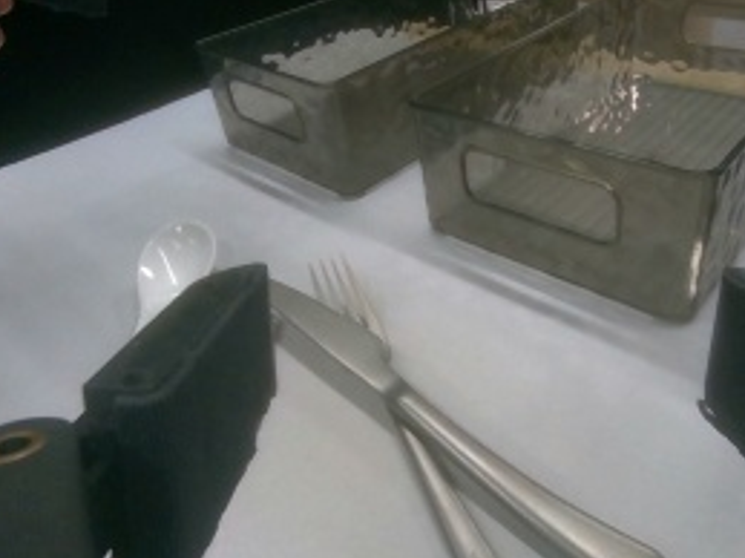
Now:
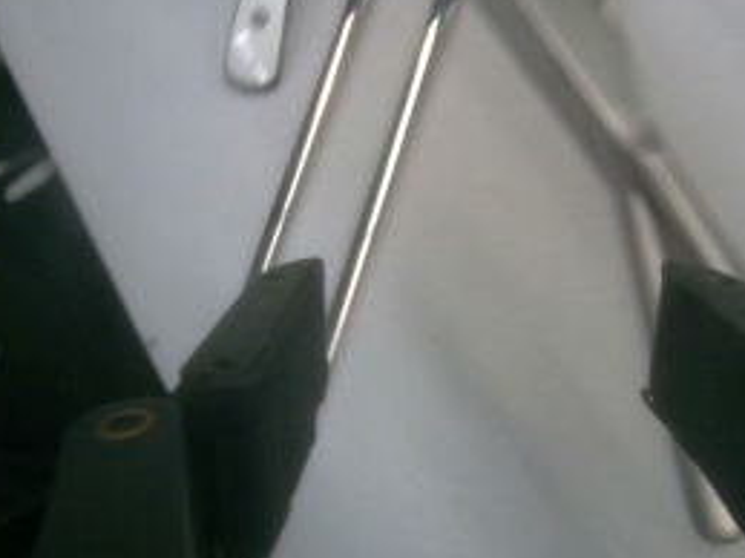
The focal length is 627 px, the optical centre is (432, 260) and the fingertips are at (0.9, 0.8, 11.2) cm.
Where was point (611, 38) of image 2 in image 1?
[365, 338]
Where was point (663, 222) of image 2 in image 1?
[424, 441]
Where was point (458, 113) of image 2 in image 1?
[283, 412]
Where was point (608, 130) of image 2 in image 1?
[373, 392]
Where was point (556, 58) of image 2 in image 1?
[338, 360]
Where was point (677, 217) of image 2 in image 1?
[428, 432]
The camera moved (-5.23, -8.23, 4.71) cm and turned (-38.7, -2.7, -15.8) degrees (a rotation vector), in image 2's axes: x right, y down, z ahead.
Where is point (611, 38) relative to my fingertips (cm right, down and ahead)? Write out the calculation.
In image 1: (365, 338)
Lens distortion: small
With the camera's turn undone = (365, 338) rotated by (38.7, 2.7, 15.8) degrees = (432, -141)
Parallax in x = 432 - 611 = -179 px
Pixels from centre = 432 - 432 = 0 px
Depth = (focal length * move right - pixels from centre * move ahead) / parallax = (627 * (-5.23) - 0 * 4.71) / (-179) = (-3279.21 - 0) / (-179) = -3279.21 / (-179) = 18.3 cm
Right of the camera = (x - centre x) * depth / focal length = (611 - 432) * 18.3 / 627 = 5.2 cm
Down from the camera = (y - centre y) * depth / focal length = (38 - 260) * 18.3 / 627 = -6.5 cm
Offset = (right, down, depth) - fingertips = (5.2, -6.5, 18.3) - (0.9, 0.8, 11.2) = (4.3, -7.3, 7.1) cm
Between the fingers? no
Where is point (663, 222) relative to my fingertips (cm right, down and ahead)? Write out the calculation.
In image 1: (424, 441)
Lens distortion: small
With the camera's turn undone = (424, 441) rotated by (38.7, 2.7, 15.8) degrees = (466, 0)
Parallax in y = 0 - 222 = -222 px
Pixels from centre = 0 - 260 = -260 px
Depth = (focal length * move down - pixels from centre * move ahead) / parallax = (627 * (-8.23) - (-260) * 4.71) / (-222) = (-5160.21 - (-1224.6)) / (-222) = -3935.61 / (-222) = 17.7 cm
Right of the camera = (x - centre x) * depth / focal length = (663 - 432) * 17.7 / 627 = 6.5 cm
Down from the camera = (y - centre y) * depth / focal length = (222 - 260) * 17.7 / 627 = -1.1 cm
Offset = (right, down, depth) - fingertips = (6.5, -1.1, 17.7) - (0.9, 0.8, 11.2) = (5.6, -1.9, 6.5) cm
Between the fingers? no
